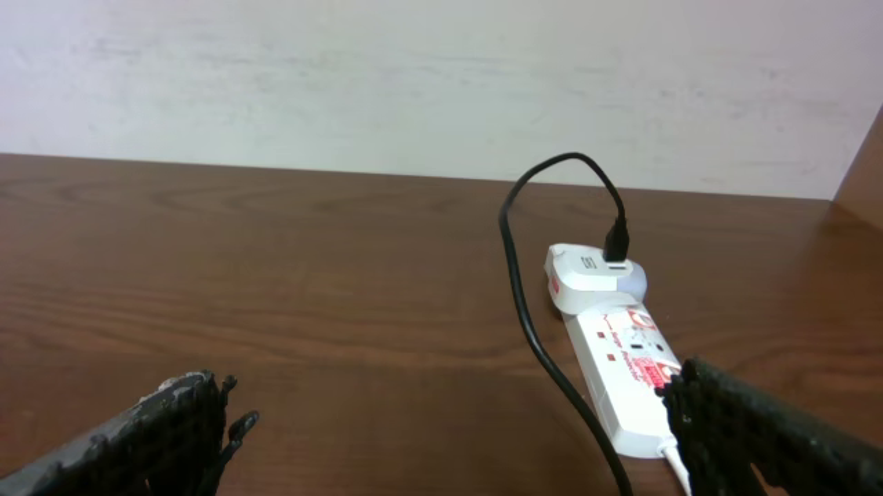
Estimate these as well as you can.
Q: Along the approach vector, what's the offset from the TCP to the socket at (628, 371)? Reply in plain English.
A: Around 16.8 centimetres forward.
Q: Estimate how far the socket at (628, 371) sits to the left or right of the gripper tips. Reply in plain English.
A: Best guess: 12.8 centimetres right.
